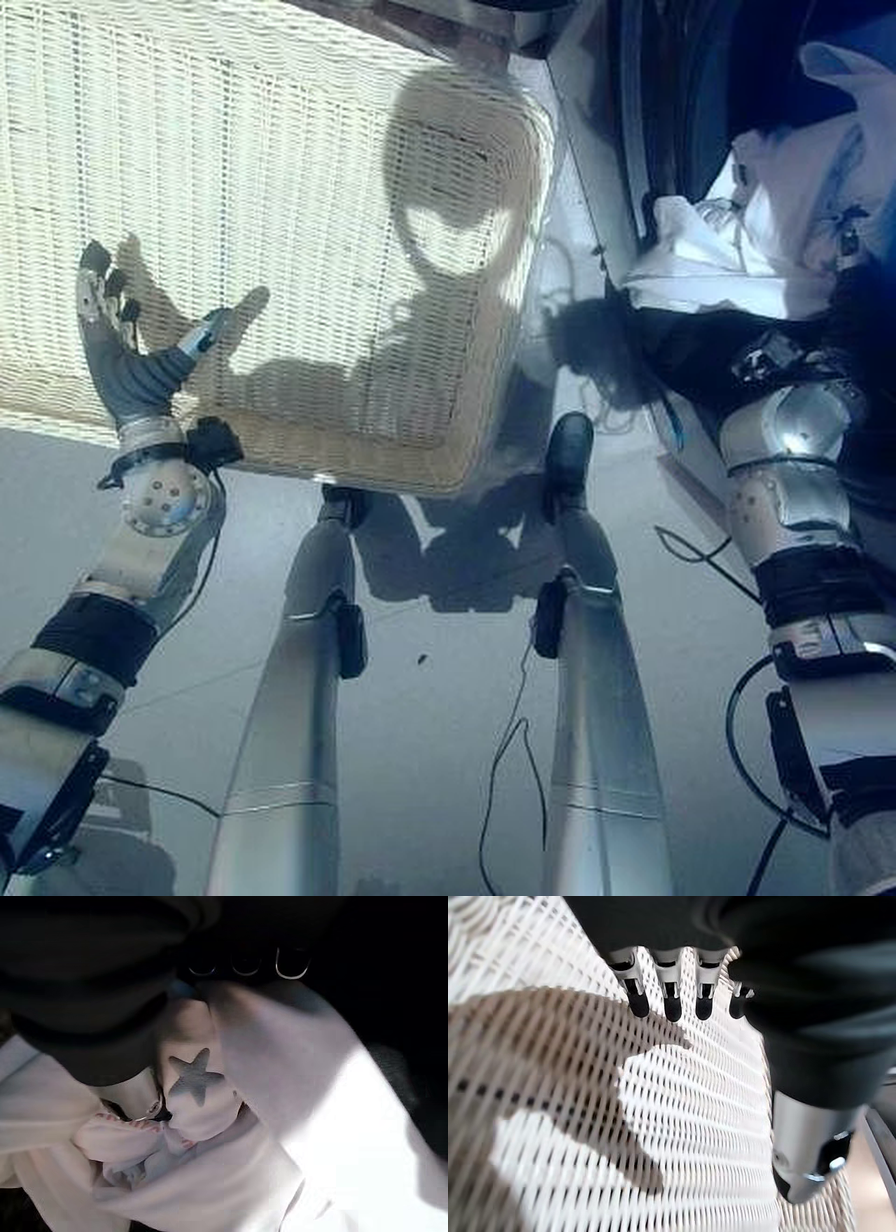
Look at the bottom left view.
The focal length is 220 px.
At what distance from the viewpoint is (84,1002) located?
61mm

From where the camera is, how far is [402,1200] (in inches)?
3.37

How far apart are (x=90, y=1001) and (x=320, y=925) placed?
0.339ft

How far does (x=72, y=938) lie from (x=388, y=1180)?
0.137 m

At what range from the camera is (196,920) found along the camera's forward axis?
0.205 ft

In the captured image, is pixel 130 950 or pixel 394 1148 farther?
pixel 394 1148

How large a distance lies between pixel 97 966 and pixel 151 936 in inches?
0.64

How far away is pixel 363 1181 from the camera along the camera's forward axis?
87 mm

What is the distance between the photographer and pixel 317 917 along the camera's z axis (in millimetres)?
99

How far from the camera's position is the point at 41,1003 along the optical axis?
0.061m

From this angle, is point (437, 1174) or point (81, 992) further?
point (437, 1174)

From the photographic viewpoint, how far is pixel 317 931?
0.103 metres

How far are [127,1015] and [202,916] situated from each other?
36mm

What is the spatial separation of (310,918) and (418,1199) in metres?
0.123

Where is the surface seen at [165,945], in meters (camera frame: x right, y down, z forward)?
(-0.013, -0.036, 0.062)

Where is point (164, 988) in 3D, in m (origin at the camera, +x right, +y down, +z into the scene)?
(-0.015, -0.027, 0.071)

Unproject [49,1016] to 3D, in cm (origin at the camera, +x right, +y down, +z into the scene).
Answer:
(-4.8, -1.7, 6.5)

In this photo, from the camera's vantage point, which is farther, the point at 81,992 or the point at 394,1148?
the point at 394,1148

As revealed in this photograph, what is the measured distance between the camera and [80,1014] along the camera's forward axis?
6.4cm

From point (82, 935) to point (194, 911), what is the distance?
33 millimetres

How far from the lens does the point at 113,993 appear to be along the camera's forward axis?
0.209 ft
